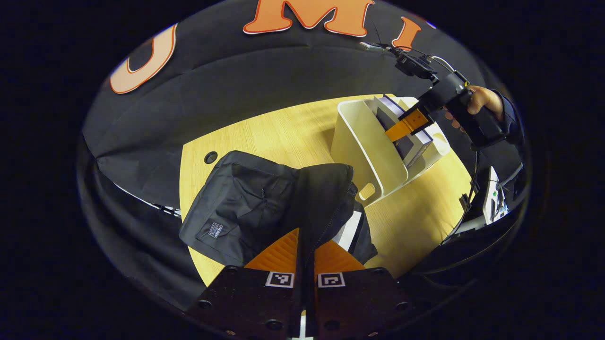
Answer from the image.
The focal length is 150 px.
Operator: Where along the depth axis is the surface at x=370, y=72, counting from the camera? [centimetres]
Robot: 43.1
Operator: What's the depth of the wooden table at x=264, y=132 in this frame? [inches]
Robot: 20.0
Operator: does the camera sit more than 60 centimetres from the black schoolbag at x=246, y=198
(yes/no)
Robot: no
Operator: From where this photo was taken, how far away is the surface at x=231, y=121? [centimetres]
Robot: 50.5
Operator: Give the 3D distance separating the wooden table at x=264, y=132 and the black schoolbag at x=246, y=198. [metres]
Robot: 0.293
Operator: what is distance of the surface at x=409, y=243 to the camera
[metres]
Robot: 0.319
